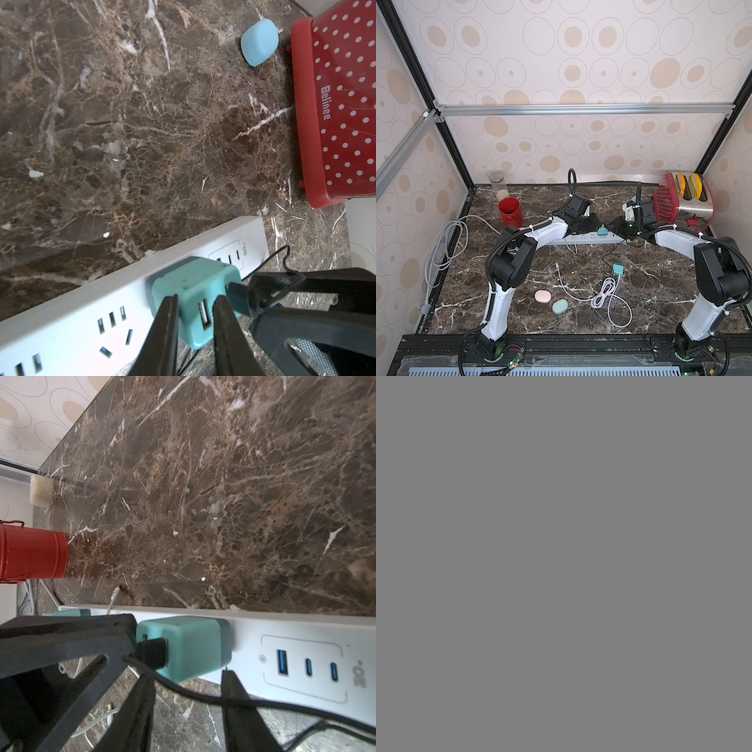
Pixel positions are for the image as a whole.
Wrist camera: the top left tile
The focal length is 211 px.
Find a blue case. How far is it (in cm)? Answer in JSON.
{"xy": [259, 42], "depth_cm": 25.1}
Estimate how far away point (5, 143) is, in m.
0.120
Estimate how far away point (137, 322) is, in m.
0.130
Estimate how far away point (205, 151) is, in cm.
21.7
